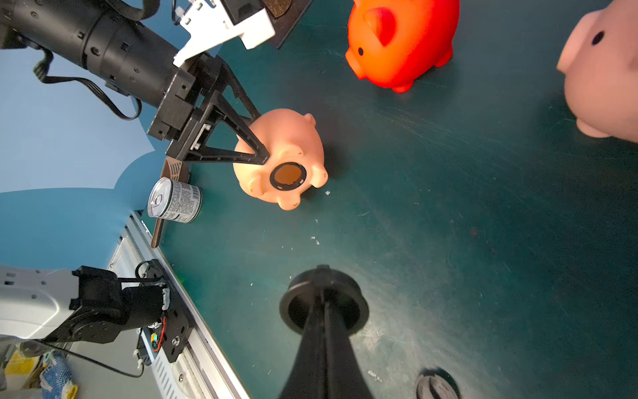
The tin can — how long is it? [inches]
3.9 inches
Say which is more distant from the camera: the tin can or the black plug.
The tin can
